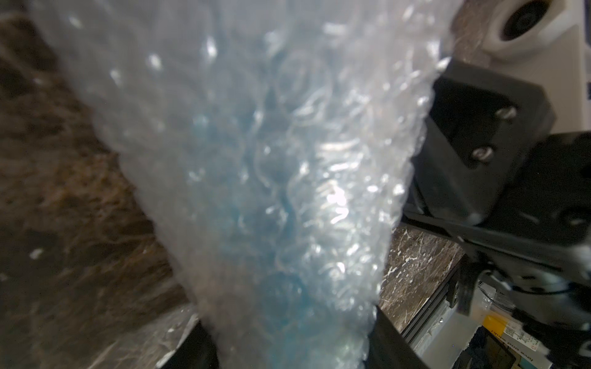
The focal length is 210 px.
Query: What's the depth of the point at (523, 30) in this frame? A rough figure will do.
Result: 12 cm
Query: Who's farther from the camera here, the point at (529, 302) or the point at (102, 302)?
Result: the point at (529, 302)
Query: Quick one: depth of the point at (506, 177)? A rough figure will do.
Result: 8 cm
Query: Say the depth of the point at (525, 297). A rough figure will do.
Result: 12 cm
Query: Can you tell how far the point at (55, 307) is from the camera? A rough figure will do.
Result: 7 cm
